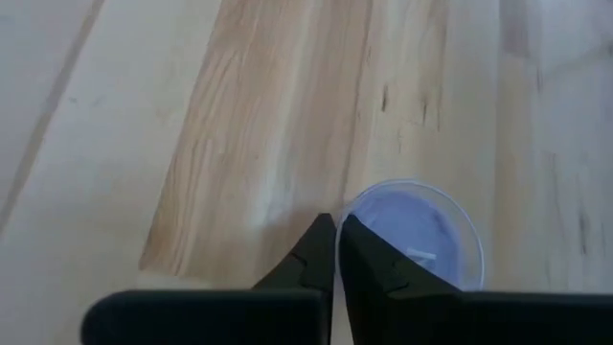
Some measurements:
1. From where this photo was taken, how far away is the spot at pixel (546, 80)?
21.8 cm.
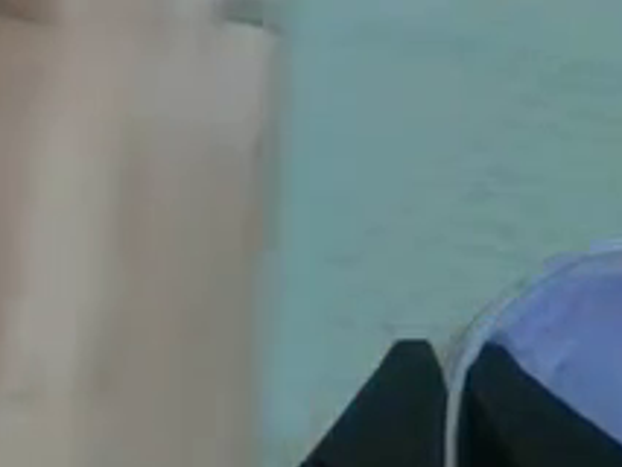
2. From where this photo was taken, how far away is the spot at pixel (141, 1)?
42.0 cm.
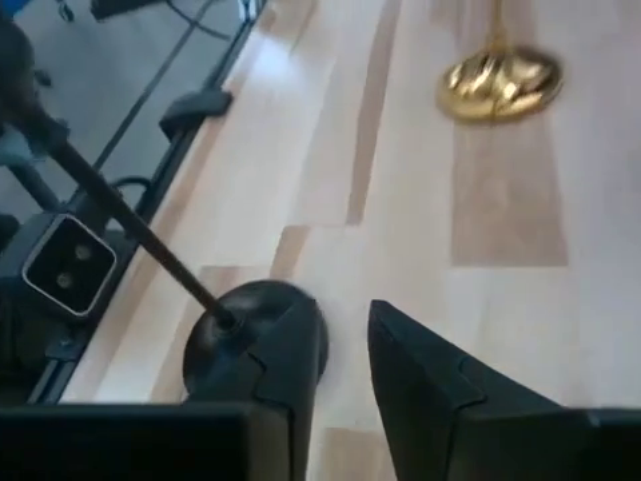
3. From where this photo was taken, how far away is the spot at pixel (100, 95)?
237.9 cm.
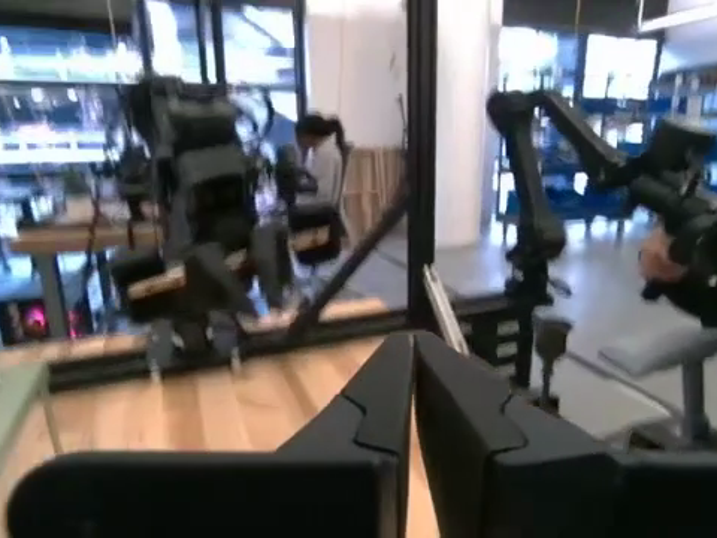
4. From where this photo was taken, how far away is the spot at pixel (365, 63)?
408.8 cm.
